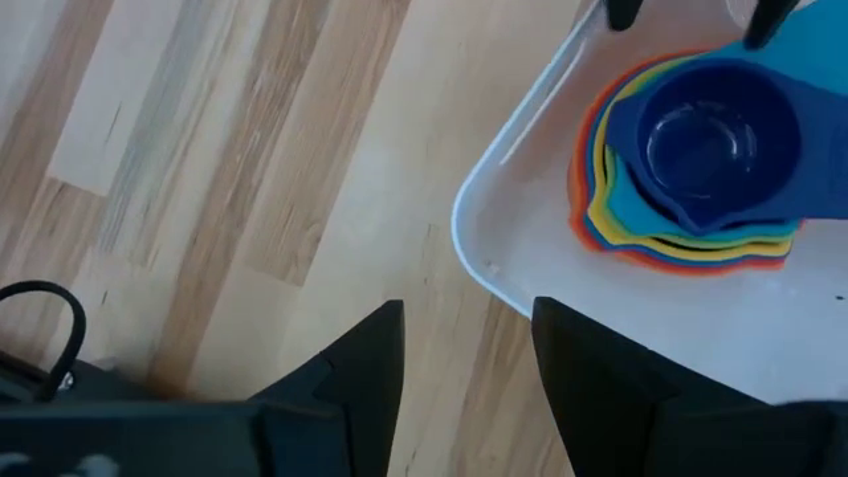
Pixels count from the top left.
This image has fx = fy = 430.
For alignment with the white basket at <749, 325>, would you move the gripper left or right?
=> right
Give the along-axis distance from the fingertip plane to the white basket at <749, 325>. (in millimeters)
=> 107 mm
